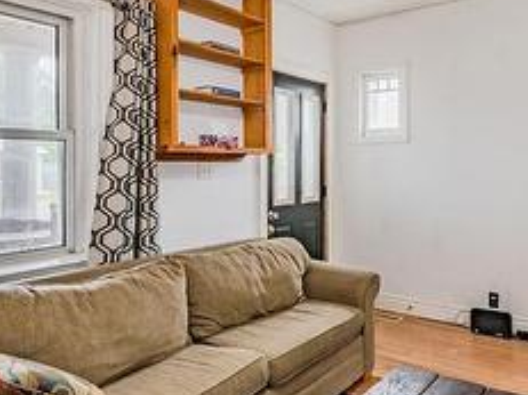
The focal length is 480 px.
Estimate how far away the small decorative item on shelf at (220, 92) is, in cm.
315.4
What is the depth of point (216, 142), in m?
3.13
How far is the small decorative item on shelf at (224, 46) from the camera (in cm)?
310.7
